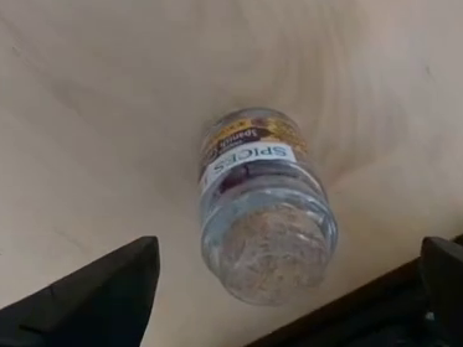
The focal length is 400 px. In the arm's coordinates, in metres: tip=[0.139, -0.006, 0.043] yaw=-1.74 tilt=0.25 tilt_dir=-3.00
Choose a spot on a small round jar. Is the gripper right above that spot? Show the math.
Small round jar: pixel (263, 201)
Going straight down, the gripper lands at: (290, 249)
Error right in the image ≈ -0.007 m
Error up in the image ≈ 0.015 m
Image right, in the arm's axes = (cos(yaw), sin(yaw)) = (cos(-1.74), sin(-1.74)) = (-0.168, -0.986)
Image up, in the arm's axes = (-sin(yaw), cos(yaw)) = (0.986, -0.168)
Move = error right · image right + error up · image up = -0.007 · (-0.168, -0.986) + 0.015 · (0.986, -0.168) = (0.016, 0.004) m
Target = tip + move = (0.139, -0.006) + (0.016, 0.004) = (0.155, -0.002) m
Length of the move = √(0.016² + 0.004²) = 0.016 m
Lined up (within 0.02 m)? 0.016 < 0.02, so yes
